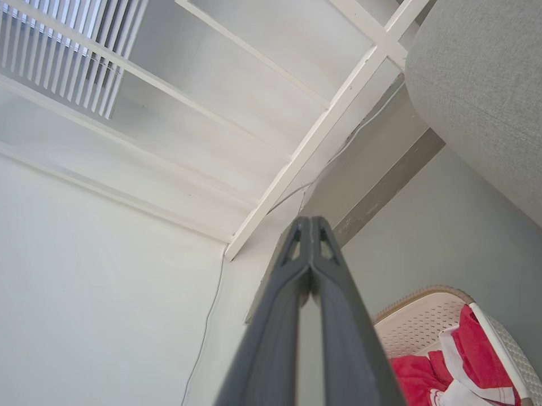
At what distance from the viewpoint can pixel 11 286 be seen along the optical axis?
2.647 feet

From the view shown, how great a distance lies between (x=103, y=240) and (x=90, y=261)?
0.070 meters

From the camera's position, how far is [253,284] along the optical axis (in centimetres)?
107.7

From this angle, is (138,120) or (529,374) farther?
(138,120)

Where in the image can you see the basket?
(419, 322)

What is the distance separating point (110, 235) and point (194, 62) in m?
0.605

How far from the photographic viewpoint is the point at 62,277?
86.1 centimetres

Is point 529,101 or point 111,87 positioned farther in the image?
point 111,87

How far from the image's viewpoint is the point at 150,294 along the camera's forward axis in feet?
3.102

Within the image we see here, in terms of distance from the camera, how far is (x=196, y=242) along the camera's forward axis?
1007mm

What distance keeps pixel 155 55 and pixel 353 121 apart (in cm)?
66.2

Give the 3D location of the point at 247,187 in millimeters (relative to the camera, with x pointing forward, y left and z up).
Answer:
(1060, 84, 57)

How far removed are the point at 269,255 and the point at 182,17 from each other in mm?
839

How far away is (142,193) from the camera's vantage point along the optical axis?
95.2cm

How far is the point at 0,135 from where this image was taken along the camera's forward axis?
0.833m

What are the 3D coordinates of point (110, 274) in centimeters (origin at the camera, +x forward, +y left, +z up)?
(91.0, 49.4, -22.3)

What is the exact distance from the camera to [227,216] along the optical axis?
105.5 cm

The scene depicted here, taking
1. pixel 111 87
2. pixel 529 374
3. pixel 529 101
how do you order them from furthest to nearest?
pixel 111 87 → pixel 529 374 → pixel 529 101
